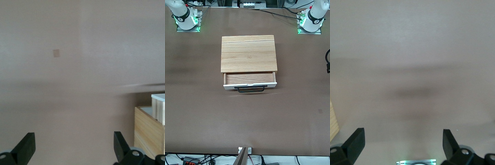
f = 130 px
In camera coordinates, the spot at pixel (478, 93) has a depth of 53 centimetres.
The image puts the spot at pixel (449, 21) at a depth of 46 centimetres.
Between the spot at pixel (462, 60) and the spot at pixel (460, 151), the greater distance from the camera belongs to the spot at pixel (462, 60).
